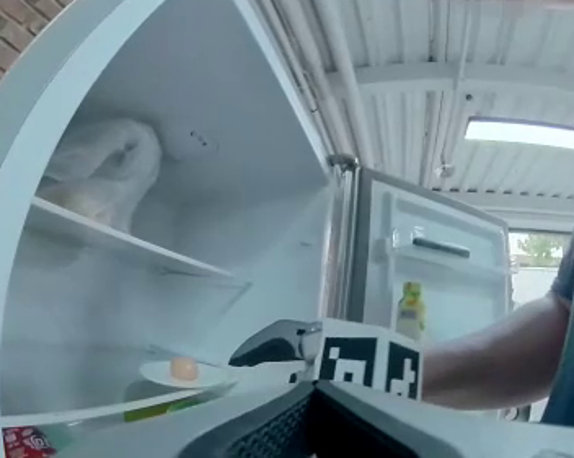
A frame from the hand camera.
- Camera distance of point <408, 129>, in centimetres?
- Roughly 215.0 centimetres from the viewpoint.
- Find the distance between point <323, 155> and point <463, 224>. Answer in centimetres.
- The distance is about 37.0 centimetres.
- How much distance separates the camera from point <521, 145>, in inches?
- About 71.1 inches from the camera.
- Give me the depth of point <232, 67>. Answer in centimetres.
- Around 28.9 centimetres.
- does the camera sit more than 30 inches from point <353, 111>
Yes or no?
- yes
